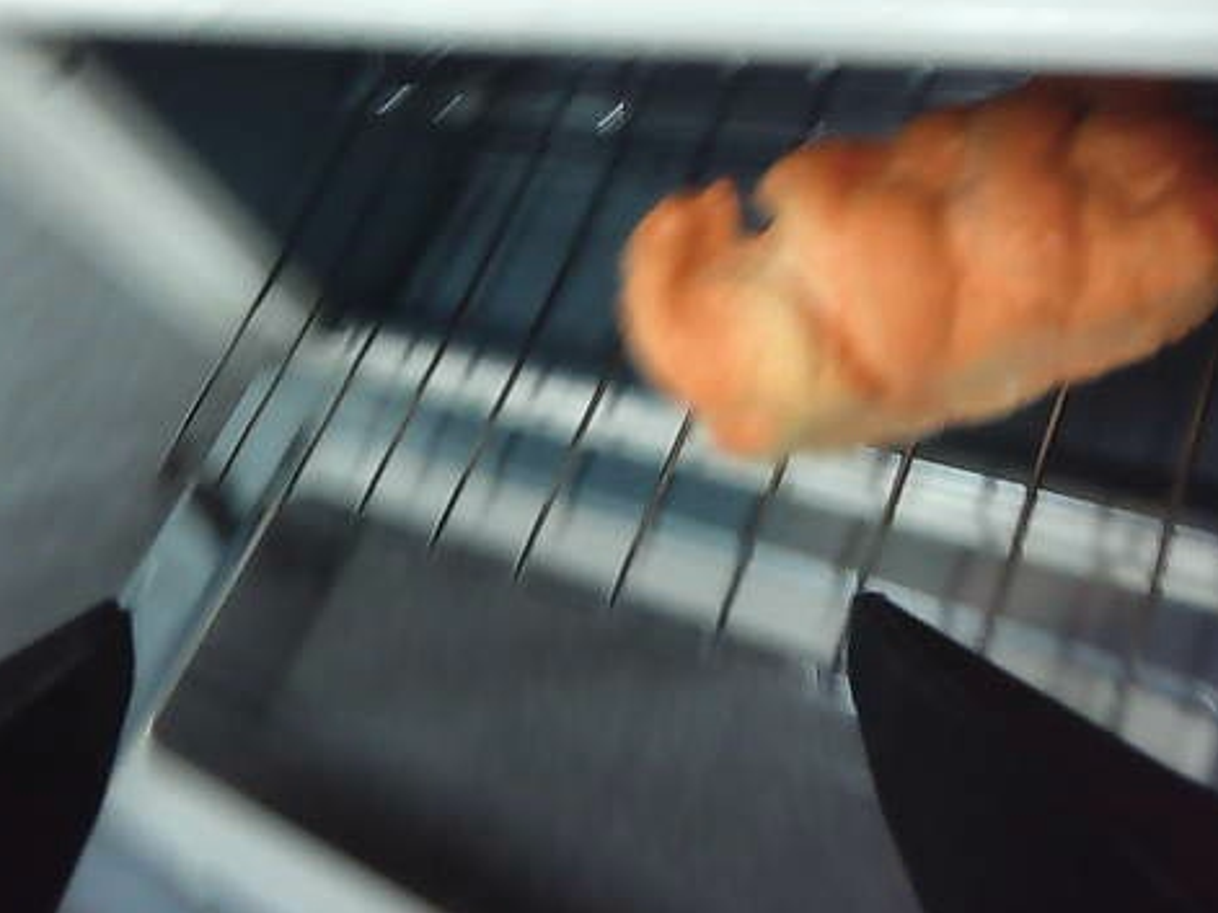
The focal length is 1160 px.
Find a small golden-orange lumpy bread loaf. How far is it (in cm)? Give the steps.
Position in the image: (981, 257)
Edge pixels: (900, 134), (977, 418)
Apparent span = √((977 - 900)² + (418 - 134)²) = 294 px
True span ≈ 5.4 cm
Depth = focal length × true span / apparent span = 1160 × 5.4 / 294 = 21.3 cm
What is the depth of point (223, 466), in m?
0.384
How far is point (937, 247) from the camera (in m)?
0.200
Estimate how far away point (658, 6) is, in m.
0.141
